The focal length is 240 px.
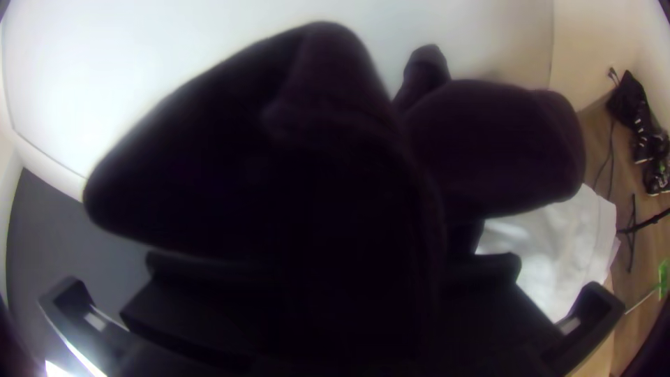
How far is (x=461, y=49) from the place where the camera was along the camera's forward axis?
1.533 ft

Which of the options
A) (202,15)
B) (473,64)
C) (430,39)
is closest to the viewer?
(202,15)

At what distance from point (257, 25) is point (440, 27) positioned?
370 mm

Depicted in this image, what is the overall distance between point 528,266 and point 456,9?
1.637 ft

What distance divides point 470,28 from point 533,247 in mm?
463

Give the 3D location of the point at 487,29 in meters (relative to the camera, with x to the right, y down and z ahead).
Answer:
(0.358, -0.308, 0.419)

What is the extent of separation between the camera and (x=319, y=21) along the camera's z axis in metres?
0.39

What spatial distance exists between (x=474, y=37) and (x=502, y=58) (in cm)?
13.7

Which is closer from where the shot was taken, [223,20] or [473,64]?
[223,20]

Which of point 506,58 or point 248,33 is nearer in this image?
point 248,33

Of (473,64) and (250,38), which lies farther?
(473,64)

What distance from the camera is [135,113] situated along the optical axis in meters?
0.47

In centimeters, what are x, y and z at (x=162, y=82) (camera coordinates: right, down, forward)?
(-39.8, -17.8, 42.3)

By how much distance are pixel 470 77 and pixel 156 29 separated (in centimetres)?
74.8

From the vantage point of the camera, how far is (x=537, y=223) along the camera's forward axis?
267mm

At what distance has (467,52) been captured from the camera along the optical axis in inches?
18.71

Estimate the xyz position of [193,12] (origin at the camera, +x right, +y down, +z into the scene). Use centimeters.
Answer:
(-25.9, -27.0, 31.8)

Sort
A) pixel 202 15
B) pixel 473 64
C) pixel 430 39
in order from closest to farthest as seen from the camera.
1. pixel 202 15
2. pixel 430 39
3. pixel 473 64

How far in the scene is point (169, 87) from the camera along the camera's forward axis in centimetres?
43.9

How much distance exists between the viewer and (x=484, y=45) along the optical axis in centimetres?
45.9

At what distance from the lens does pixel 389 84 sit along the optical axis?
540 millimetres

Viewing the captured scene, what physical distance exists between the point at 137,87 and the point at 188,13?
0.25 meters

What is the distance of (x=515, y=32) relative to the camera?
1.372 feet
